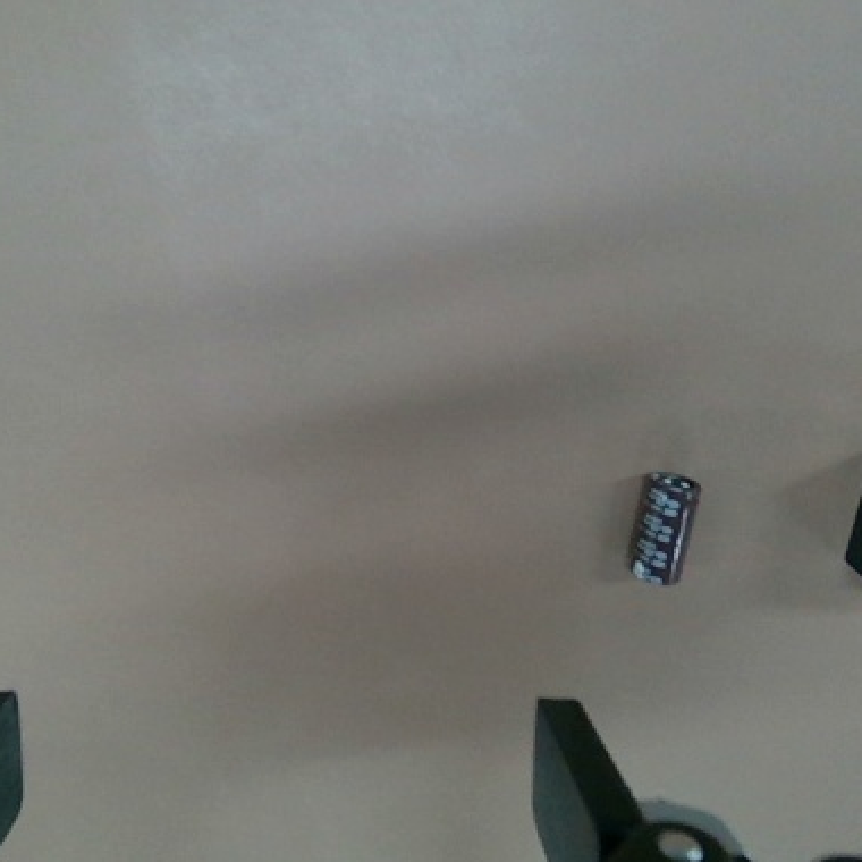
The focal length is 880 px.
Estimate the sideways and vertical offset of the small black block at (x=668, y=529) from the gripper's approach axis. right 20.2 cm, then down 5.5 cm
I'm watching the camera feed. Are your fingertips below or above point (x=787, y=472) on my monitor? below
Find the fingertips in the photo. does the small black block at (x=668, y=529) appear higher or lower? higher
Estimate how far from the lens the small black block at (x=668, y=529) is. 50.9 cm
